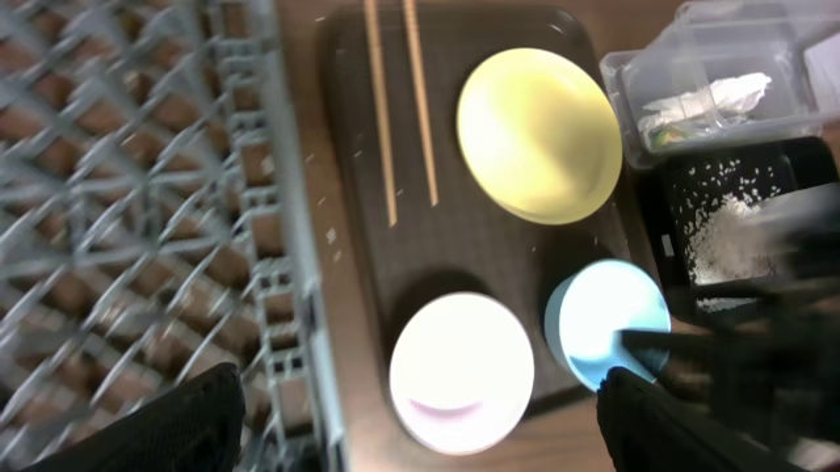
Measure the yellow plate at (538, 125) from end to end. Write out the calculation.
Real span: about 18.4 cm
Endpoints: (498, 54), (580, 217)
Span in the image = sqrt((580 - 498)^2 + (217 - 54)^2) = 182 px
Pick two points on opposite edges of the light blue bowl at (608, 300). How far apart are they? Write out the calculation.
Real span: about 12.1 cm
Endpoints: (545, 335), (668, 313)
Span in the image = sqrt((668 - 545)^2 + (335 - 313)^2) = 125 px
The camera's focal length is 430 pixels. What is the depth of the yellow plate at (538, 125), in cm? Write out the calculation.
Distance = focal length * real span / span in the image = 430 * 18.4 / 182 = 43.5 cm
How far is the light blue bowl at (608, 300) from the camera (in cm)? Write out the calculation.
Distance = focal length * real span / span in the image = 430 * 12.1 / 125 = 41.6 cm
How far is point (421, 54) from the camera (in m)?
0.423
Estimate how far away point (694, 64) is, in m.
0.394
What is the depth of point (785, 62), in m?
0.568
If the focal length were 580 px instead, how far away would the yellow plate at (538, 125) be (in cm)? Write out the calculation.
Distance = focal length * real span / span in the image = 580 * 18.4 / 182 = 58.6 cm
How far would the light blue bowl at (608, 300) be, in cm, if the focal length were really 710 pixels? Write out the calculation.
Distance = focal length * real span / span in the image = 710 * 12.1 / 125 = 68.7 cm
